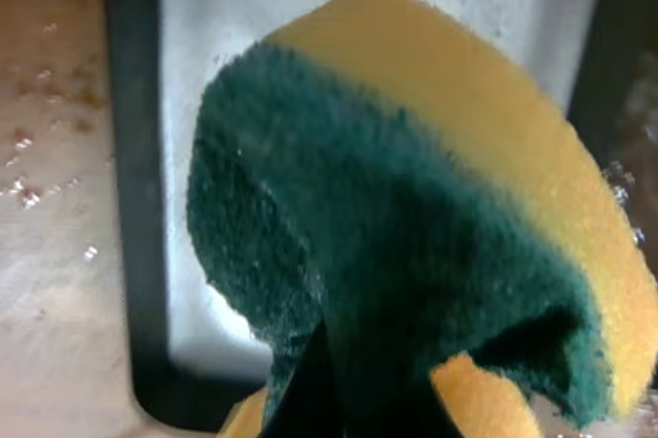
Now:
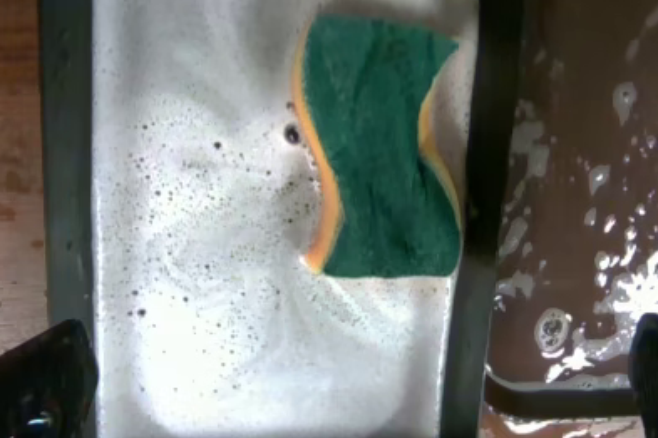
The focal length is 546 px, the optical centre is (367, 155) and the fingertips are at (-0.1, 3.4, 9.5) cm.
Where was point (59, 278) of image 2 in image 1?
[131, 194]
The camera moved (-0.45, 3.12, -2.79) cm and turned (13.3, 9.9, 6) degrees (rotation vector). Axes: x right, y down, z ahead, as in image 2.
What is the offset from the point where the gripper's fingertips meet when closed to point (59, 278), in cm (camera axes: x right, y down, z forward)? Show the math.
Match in image 1: (131, 194)
Lens distortion: small
With the camera's turn undone = (131, 194) rotated by (-13.3, -9.9, -6) degrees = (5, 371)
Shift in y = 371 - 278 = 93 px
Pixels from centre = 371 - 155 = 216 px
Depth = (focal length × move down - pixels from centre × move ahead) / shift = (546 × 3.12 - 216 × (-2.79)) / 93 = (1703.52 - (-602.64)) / 93 = 2306.16 / 93 = 24.8 cm
Right of the camera ≈ -14.2 cm
Down from the camera ≈ 5.7 cm
From the fingertips = (right, down, depth) - fingertips = (-14.2, 5.7, 24.8) - (-0.1, 3.4, 9.5) = (-14.1, 2.3, 15.3) cm
Between the fingers? no
